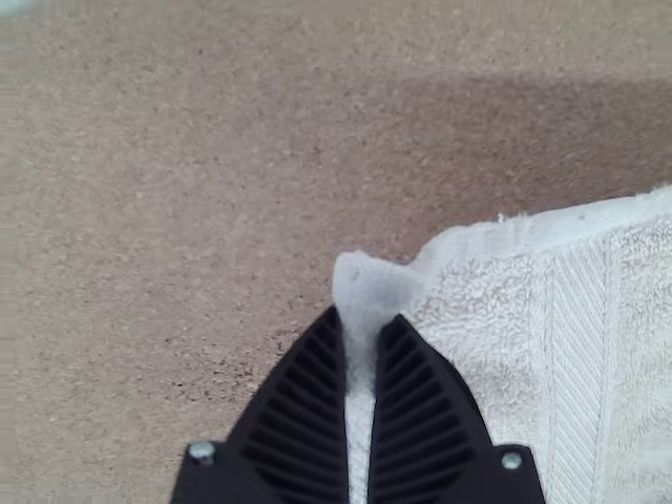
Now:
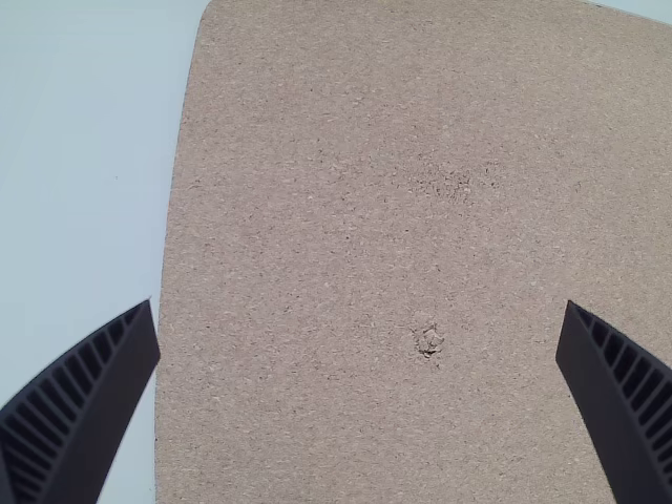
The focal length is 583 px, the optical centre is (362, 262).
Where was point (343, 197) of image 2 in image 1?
[85, 418]
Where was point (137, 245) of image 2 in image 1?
out of view
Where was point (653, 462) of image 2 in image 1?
on the gripper
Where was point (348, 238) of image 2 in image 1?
[109, 470]
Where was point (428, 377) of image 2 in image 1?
out of view
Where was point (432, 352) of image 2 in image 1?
out of view
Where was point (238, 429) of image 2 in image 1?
out of view
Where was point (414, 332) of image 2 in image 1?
out of view
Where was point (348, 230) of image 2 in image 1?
[105, 460]
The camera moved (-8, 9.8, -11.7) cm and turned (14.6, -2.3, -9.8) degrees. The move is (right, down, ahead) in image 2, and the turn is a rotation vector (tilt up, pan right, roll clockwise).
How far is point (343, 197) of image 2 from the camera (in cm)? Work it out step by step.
Same point in image 1: (85, 418)
Lens distortion: too large to triangulate
Estimated depth ≈ 25.6 cm
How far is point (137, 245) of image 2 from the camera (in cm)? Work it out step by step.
Same point in image 1: out of view, so can't triangulate
Estimated depth ≈ 25.3 cm
